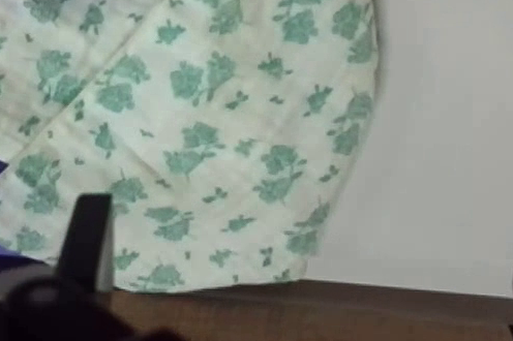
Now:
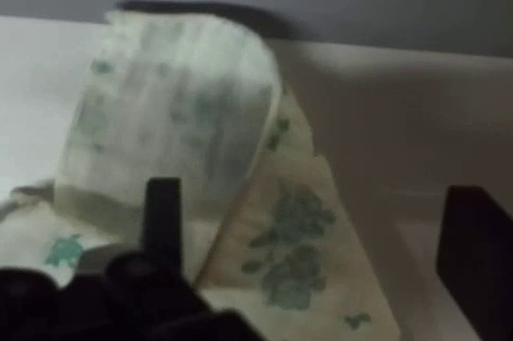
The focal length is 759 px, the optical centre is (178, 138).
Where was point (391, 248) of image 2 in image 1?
out of view
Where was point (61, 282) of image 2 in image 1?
out of view
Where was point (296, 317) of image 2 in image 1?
out of view
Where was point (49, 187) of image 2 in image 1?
out of view
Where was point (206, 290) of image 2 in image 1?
out of view
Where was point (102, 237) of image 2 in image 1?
out of view
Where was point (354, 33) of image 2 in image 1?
out of view
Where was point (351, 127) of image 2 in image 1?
out of view
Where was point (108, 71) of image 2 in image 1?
out of view
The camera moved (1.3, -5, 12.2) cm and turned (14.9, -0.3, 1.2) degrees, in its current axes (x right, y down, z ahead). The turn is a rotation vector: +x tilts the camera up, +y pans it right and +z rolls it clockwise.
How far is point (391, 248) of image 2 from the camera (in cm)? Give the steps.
Match in image 1: out of view, so can't triangulate
Depth by eye ≈ 19.5 cm
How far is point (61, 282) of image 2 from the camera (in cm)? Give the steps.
Match in image 1: out of view, so can't triangulate
Depth by eye ≈ 18.8 cm
